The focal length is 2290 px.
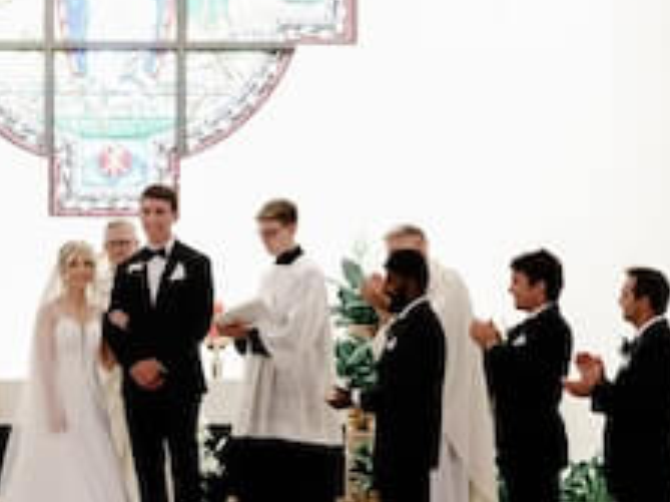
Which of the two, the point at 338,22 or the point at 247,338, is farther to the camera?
the point at 338,22

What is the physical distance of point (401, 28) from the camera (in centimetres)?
1452

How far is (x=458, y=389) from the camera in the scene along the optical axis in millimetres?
10149

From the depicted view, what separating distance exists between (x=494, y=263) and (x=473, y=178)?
2.09ft

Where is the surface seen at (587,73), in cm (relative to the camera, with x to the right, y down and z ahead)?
(140, -99, 1287)

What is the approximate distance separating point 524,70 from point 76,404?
499 centimetres

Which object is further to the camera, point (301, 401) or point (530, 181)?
point (530, 181)

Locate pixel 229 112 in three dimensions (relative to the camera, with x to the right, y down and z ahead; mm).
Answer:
(-670, -884, 14648)

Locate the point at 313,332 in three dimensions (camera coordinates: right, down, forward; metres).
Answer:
(-0.09, 0.35, 9.86)

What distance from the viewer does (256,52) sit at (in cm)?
1474

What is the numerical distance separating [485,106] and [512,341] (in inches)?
204

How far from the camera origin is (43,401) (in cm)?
891

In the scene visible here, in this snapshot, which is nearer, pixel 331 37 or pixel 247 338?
pixel 247 338

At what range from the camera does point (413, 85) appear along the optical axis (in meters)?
14.4

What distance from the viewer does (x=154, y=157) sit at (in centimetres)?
1459

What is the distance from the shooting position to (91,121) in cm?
1458

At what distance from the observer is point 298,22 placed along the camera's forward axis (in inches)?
582

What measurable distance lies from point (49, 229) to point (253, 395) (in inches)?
181

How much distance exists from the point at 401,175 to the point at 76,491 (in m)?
5.77

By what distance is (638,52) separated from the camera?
1261 cm

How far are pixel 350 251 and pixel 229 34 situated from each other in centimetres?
176
